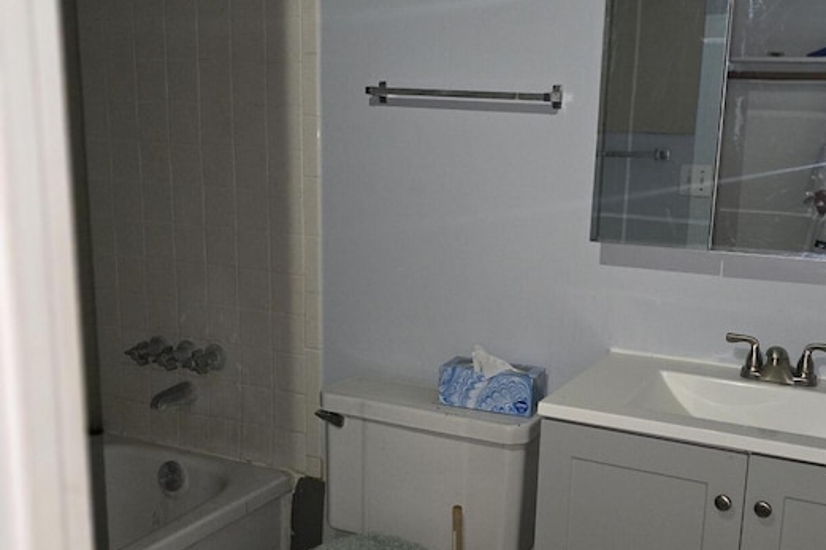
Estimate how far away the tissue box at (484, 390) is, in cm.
210.7
